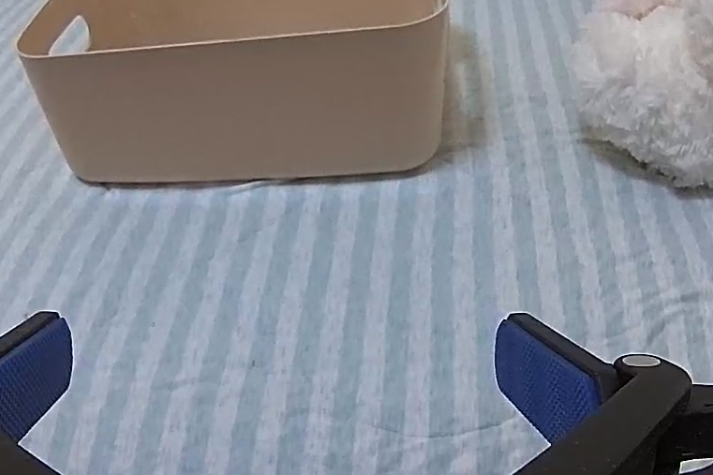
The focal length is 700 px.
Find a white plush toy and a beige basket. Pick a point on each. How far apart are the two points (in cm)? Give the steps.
White plush toy: at (679, 53), depth: about 40.5 cm
Beige basket: at (268, 53), depth: about 40.6 cm
Gap across the image: about 26.6 cm
Depth gap = 40.6 - 40.5 = 0.1 cm
Straight-line distance = sqrt(gap across the image^2 + depth gap^2) = sqrt(26.6^2 + 0.1^2) = 26.6 cm
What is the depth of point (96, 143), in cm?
46.7
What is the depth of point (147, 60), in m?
0.416
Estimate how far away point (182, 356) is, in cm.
37.4
